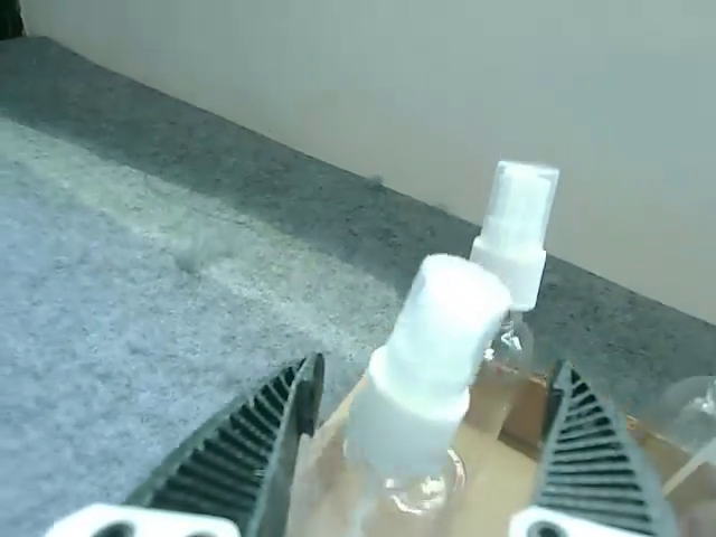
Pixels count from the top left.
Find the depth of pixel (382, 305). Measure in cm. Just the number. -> 30.7
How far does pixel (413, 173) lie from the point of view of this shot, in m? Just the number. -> 0.404
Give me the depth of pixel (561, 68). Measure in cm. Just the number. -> 31.7
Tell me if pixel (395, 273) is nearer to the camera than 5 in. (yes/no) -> no
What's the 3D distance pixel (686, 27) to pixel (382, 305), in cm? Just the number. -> 23.0
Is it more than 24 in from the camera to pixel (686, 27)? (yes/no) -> no
